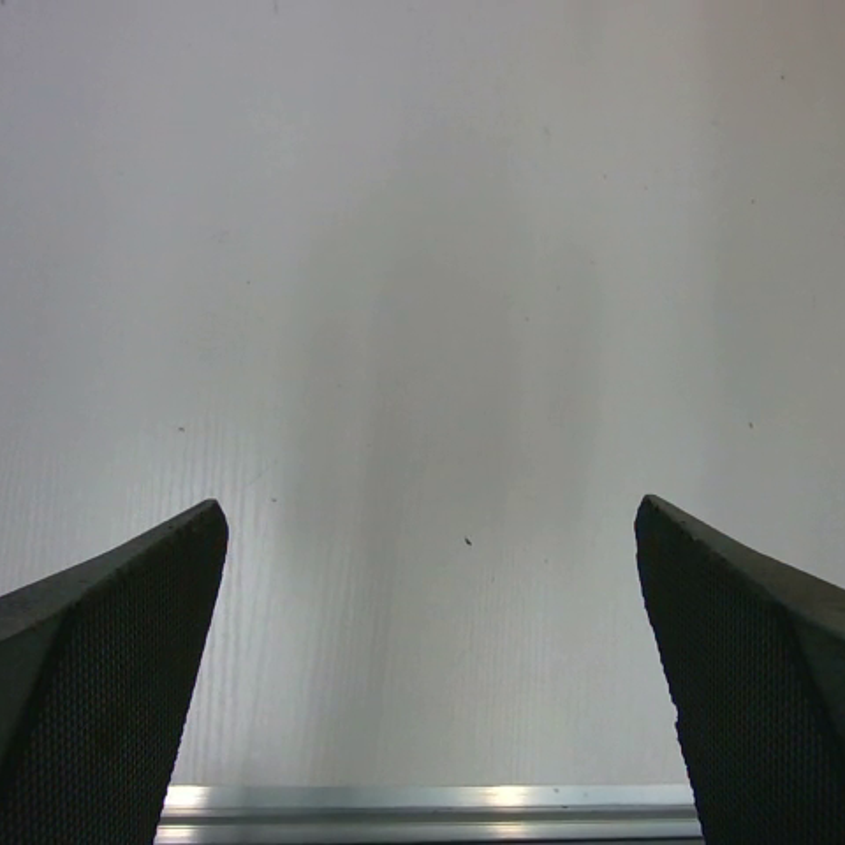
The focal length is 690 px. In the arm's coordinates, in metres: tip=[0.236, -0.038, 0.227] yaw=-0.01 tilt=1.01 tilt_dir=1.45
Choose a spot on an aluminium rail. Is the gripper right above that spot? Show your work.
Aluminium rail: at (423, 812)
Where the gripper would land: (354, 508)
Offset right in the picture ≈ 0.038 m
Offset up in the picture ≈ -0.160 m
Picture right, in the arm's axes = (cos(yaw), sin(yaw)) = (cos(-0.01), sin(-0.01)) = (1.000, -0.010)
Picture up, in the arm's axes = (-sin(yaw), cos(yaw)) = (0.010, 1.000)
Move = offset right · picture right + offset up · picture up = 0.038 · (1.000, -0.010) + (-0.160) · (0.010, 1.000) = (0.036, -0.160) m
Goal = tip + move = (0.236, -0.038) + (0.036, -0.160) = (0.272, -0.198) m
Length of the move = √(0.036² + (-0.160)²) = 0.164 m
Lined up (within 0.02 m)? 0.164 ≥ 0.02, so no
